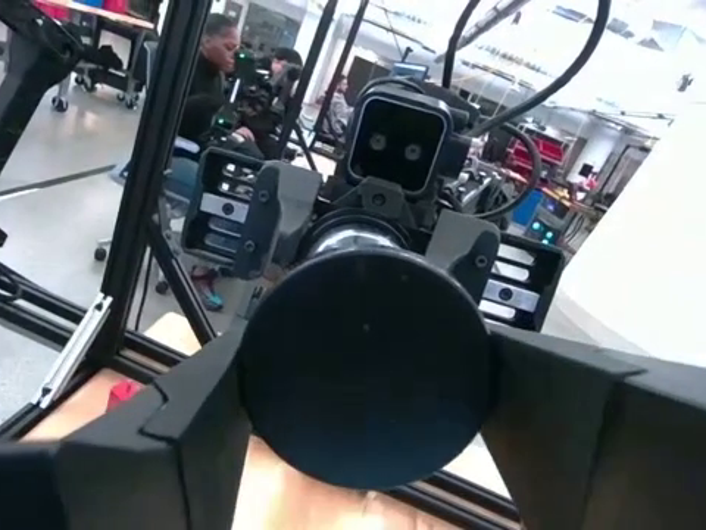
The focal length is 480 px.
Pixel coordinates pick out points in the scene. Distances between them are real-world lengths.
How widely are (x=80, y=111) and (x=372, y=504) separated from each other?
5482mm

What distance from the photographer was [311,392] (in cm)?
8.7

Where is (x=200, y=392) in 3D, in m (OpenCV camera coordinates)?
(-0.023, 0.019, 0.070)

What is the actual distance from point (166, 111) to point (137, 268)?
20.8 cm

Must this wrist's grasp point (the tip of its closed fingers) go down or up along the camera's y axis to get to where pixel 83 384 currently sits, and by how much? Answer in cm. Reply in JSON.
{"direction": "down", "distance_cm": 14.0}

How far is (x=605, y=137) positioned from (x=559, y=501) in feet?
18.58

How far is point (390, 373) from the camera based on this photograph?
3.42 inches

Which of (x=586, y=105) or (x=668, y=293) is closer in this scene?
(x=668, y=293)

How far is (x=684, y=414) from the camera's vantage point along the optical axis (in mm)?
50

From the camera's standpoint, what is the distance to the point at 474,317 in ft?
0.29

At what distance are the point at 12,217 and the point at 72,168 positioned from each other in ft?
3.37

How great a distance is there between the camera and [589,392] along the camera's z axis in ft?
0.22

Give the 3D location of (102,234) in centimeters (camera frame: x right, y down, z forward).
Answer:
(-154.0, -18.5, 282.2)

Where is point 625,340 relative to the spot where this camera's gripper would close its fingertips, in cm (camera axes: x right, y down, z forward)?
(20.7, 4.0, 27.4)

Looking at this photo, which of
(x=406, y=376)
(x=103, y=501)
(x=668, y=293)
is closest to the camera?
(x=103, y=501)

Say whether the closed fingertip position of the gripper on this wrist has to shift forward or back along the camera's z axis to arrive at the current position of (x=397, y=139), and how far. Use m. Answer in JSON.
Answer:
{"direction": "forward", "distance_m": 0.136}

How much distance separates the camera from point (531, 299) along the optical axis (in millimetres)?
235

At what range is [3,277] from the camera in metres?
0.69

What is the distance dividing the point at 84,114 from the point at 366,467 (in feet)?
18.81

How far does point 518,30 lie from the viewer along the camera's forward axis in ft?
14.74

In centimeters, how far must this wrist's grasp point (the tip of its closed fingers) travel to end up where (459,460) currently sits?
74.1

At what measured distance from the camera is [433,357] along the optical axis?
0.285ft

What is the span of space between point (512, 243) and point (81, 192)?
3637 mm

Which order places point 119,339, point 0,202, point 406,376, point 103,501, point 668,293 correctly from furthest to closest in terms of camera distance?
point 0,202 → point 119,339 → point 668,293 → point 406,376 → point 103,501

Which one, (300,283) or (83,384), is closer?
(300,283)

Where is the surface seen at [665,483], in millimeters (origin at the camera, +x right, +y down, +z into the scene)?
(33, 23, 53)

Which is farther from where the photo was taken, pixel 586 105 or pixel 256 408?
pixel 586 105
